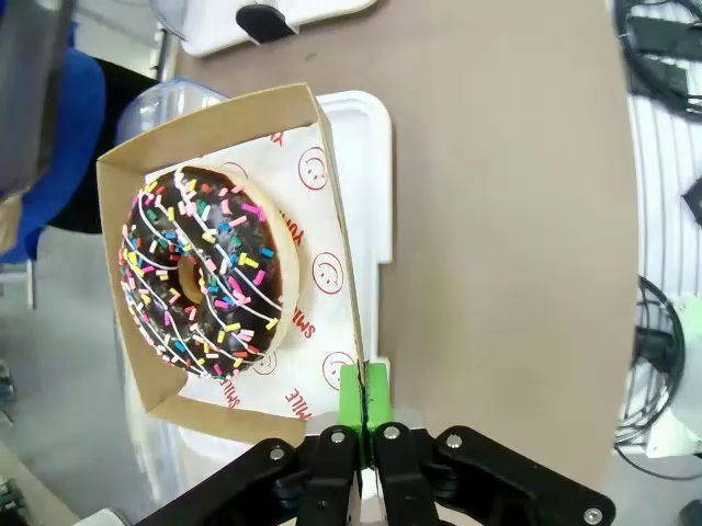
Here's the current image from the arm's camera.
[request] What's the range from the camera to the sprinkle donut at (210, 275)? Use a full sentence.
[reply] The sprinkle donut at (210, 275) sits 148 mm from the camera.
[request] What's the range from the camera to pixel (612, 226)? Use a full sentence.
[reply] Pixel (612, 226) sits 328 mm from the camera.
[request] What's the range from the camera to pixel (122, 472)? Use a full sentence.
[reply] Pixel (122, 472) sits 2002 mm from the camera.
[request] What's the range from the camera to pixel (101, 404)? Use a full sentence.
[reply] Pixel (101, 404) sits 2028 mm from the camera.
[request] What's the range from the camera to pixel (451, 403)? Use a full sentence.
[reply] Pixel (451, 403) sits 395 mm from the camera.
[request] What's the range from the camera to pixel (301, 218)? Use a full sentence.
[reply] Pixel (301, 218) sits 168 mm from the camera.
